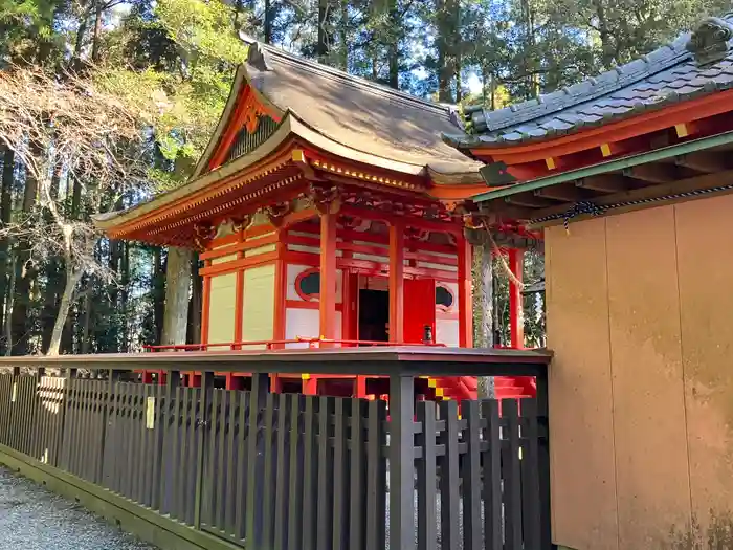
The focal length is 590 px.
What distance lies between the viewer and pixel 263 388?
3.61 metres

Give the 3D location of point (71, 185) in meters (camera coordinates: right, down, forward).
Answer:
(-10.63, -3.21, 21.33)

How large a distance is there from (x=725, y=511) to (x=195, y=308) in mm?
18715

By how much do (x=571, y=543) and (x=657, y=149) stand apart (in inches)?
78.1

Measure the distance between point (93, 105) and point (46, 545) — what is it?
10.4 m

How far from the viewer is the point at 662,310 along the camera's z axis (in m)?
2.79

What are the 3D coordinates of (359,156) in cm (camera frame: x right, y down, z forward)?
(-7, -124, 618)

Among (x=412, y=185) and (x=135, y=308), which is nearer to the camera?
(x=412, y=185)

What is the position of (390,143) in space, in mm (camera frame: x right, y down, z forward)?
(306, -1711, 7672)

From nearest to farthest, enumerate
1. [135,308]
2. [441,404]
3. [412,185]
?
[441,404]
[412,185]
[135,308]

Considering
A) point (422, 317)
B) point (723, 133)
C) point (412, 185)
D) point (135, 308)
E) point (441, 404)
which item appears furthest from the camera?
point (135, 308)

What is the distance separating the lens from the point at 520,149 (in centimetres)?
320

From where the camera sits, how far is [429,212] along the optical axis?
782 cm

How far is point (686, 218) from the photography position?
274 cm

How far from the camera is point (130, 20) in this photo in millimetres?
17547

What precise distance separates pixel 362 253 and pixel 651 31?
11.8m

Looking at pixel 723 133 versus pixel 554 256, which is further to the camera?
pixel 554 256

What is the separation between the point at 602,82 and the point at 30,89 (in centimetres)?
1206

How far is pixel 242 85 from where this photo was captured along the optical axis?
9.04 m

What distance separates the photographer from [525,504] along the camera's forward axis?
3080 millimetres

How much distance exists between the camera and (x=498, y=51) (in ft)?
60.4

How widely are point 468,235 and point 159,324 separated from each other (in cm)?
1848

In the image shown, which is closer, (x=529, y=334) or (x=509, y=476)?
(x=509, y=476)
